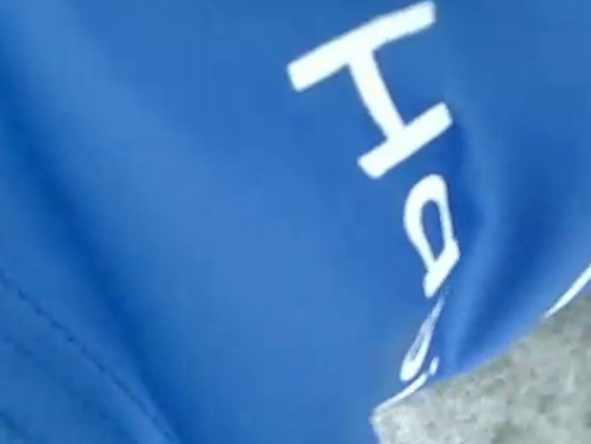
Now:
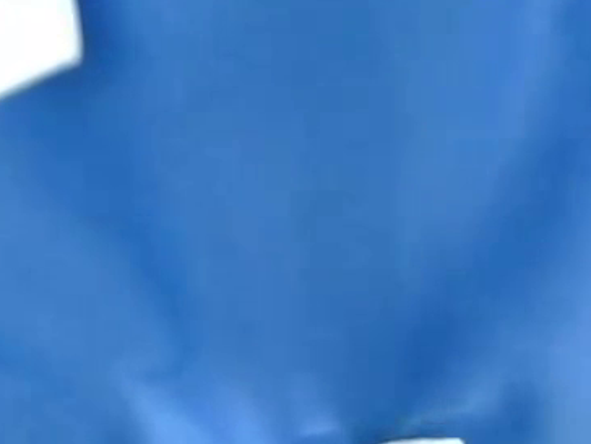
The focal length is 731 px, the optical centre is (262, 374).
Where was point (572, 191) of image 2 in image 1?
out of view
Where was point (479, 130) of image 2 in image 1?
out of view
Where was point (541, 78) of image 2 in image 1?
out of view
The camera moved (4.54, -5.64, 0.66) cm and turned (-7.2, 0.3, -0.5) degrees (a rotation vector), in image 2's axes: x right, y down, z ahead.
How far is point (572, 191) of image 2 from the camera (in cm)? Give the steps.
Same point in image 1: out of view, so can't triangulate
Depth ≈ 10.5 cm
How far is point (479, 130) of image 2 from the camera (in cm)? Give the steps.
Same point in image 1: out of view, so can't triangulate
Depth ≈ 9.7 cm
